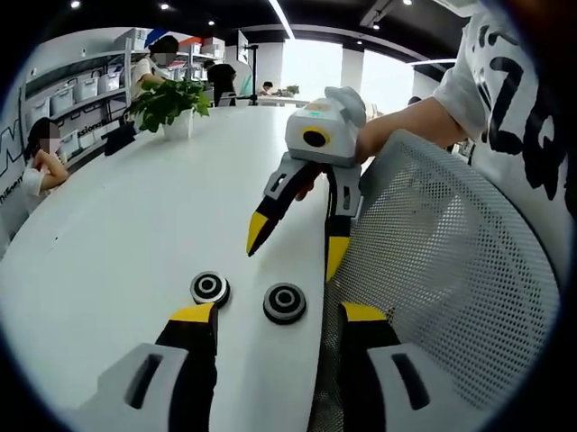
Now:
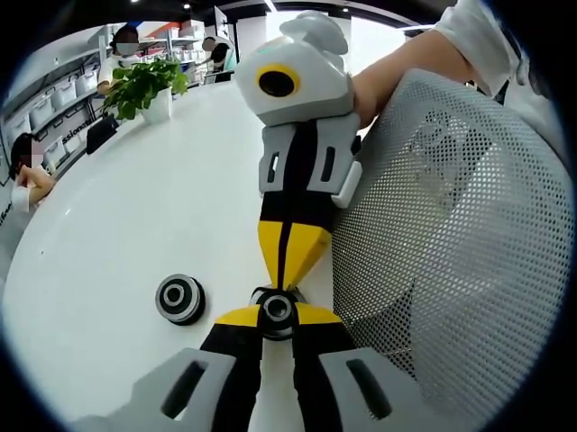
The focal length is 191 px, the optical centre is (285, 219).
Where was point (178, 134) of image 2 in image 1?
[200, 155]
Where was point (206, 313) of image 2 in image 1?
[230, 300]
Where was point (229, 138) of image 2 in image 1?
[248, 167]
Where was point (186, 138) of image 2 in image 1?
[208, 160]
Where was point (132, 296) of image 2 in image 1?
[163, 286]
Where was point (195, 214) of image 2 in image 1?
[221, 228]
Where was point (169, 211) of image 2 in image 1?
[198, 223]
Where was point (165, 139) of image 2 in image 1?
[188, 158]
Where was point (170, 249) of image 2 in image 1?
[200, 253]
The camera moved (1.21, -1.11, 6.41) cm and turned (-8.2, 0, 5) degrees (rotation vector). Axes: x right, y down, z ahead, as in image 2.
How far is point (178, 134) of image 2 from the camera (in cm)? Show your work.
Match in image 1: (200, 155)
Lens distortion: too large to triangulate
Depth ≈ 41.4 cm
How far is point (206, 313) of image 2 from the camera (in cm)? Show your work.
Match in image 1: (230, 300)
Lens distortion: too large to triangulate
Depth ≈ 13.5 cm
